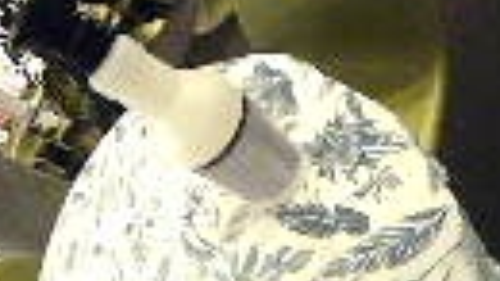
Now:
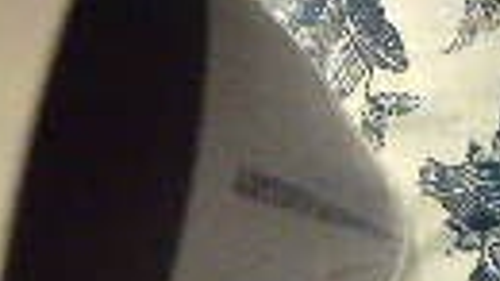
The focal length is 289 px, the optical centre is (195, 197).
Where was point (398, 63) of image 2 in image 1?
[294, 110]
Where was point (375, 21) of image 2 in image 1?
[289, 94]
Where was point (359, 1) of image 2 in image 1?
[284, 87]
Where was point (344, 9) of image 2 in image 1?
[279, 90]
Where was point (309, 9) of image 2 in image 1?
[266, 91]
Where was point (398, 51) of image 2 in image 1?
[295, 106]
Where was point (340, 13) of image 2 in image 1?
[277, 92]
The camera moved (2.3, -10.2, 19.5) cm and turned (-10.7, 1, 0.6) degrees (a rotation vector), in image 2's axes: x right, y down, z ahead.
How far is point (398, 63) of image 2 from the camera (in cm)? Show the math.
In image 1: (294, 110)
Lens distortion: too large to triangulate
Depth ≈ 9.7 cm
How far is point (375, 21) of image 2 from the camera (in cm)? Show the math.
In image 1: (289, 94)
Lens distortion: too large to triangulate
Depth ≈ 10.5 cm
